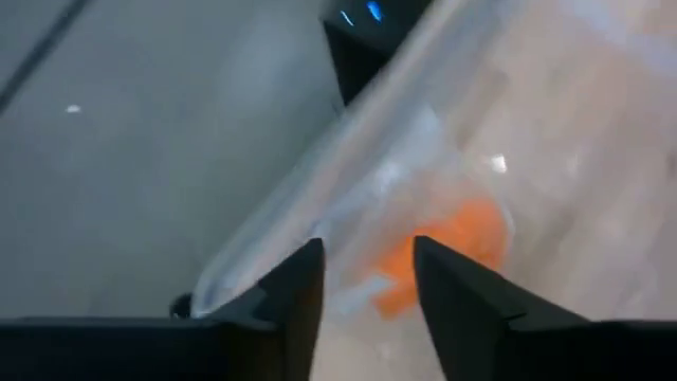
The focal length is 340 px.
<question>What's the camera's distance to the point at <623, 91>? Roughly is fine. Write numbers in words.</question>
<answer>Twenty-nine centimetres.</answer>
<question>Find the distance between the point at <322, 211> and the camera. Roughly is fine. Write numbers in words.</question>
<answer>Thirty centimetres.</answer>
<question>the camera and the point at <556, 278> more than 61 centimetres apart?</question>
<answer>No.</answer>
